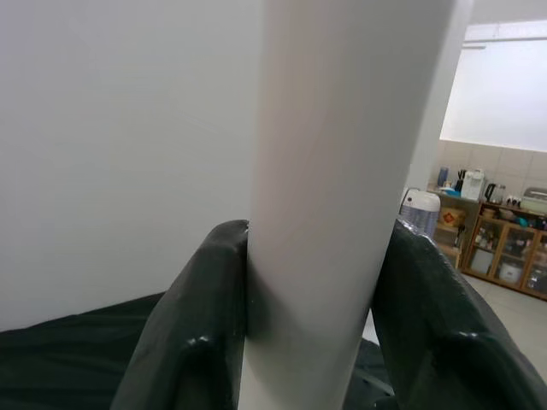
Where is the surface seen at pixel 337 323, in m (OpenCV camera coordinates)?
(0.013, 0.025, 0.074)

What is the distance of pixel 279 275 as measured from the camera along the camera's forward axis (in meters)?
0.070

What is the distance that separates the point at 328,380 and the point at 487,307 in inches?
1.58

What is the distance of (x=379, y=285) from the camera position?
78mm

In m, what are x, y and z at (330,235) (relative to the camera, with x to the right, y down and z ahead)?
(0.010, 0.006, 0.064)

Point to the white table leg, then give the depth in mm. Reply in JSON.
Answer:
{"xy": [341, 196], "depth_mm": 62}

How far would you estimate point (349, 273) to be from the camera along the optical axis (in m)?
0.069

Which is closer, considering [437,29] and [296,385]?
[437,29]

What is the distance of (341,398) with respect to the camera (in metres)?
0.090

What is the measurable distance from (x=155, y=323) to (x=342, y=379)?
51 mm

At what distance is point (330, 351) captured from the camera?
77 millimetres

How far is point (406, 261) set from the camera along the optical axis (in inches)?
2.76

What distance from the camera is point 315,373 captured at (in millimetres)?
79

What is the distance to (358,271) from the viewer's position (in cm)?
6.9

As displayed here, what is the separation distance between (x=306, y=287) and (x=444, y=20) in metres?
0.052
